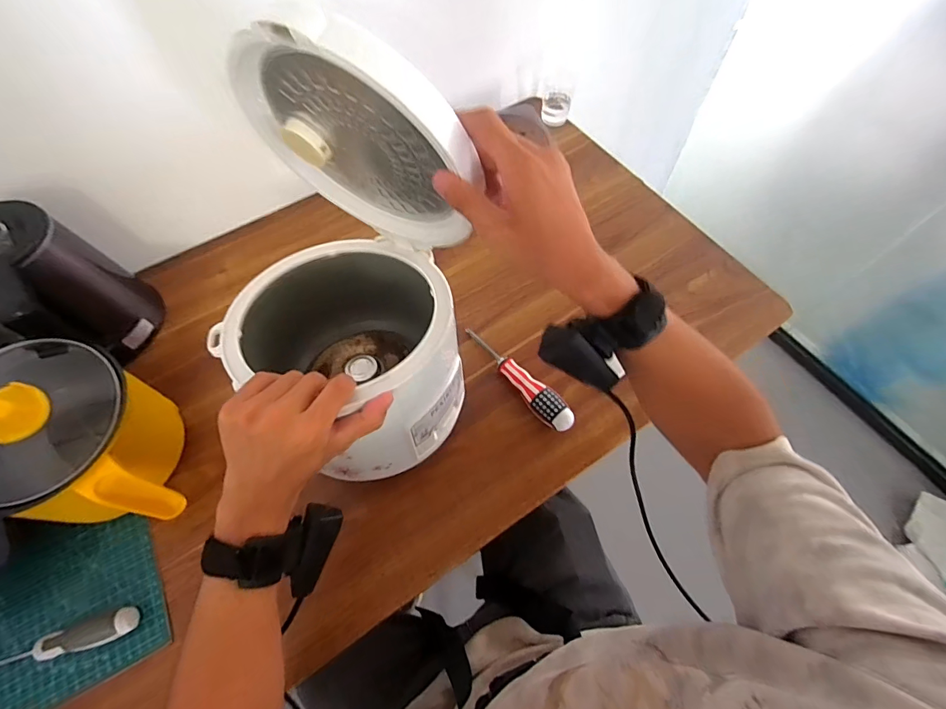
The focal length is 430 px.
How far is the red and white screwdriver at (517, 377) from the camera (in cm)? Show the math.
Edge pixels: (470, 329), (570, 429)
Physical size across the line of sight ≈ 17.9 cm
Size in pixels = √((570 - 470)² + (429 - 329)²) = 141 px
Distance from the camera = focal length · physical size / size in pixels = 430 · 17.9 / 141 = 54.6 cm
